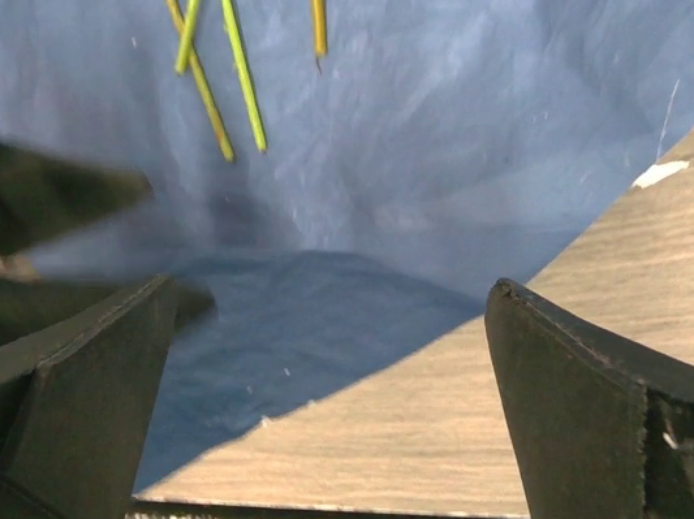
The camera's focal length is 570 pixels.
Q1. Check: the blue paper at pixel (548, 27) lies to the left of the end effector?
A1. no

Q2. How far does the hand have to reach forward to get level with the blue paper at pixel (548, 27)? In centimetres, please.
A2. about 13.0cm

